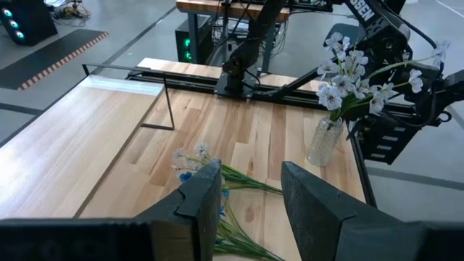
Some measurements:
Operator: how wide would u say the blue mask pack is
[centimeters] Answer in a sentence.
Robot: I can't see the blue mask pack here.
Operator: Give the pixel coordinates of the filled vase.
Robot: <324, 141>
